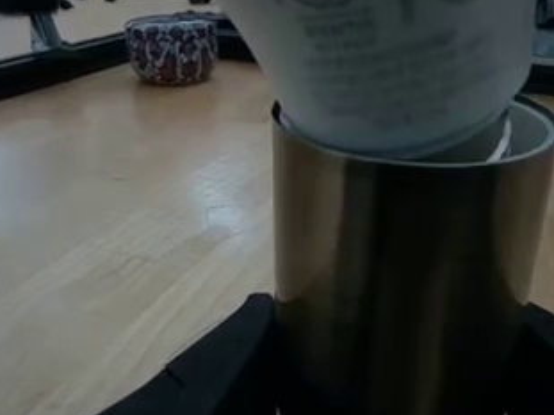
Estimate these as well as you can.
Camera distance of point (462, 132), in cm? Approximately 6.9 cm.
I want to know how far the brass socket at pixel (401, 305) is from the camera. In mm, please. Estimated at 77 mm.
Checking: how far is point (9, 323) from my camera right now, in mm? That's 168 mm.
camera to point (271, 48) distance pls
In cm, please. Somewhere near 6.8 cm.
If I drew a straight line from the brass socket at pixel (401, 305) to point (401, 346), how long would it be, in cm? Close to 0.7 cm.
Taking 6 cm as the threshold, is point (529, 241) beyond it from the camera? Yes
